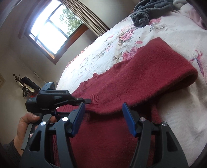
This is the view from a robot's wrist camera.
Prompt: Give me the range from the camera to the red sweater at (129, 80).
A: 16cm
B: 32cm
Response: A

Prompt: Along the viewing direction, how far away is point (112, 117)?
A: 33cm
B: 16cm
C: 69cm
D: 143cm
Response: B

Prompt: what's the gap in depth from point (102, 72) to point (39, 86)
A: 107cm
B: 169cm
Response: B

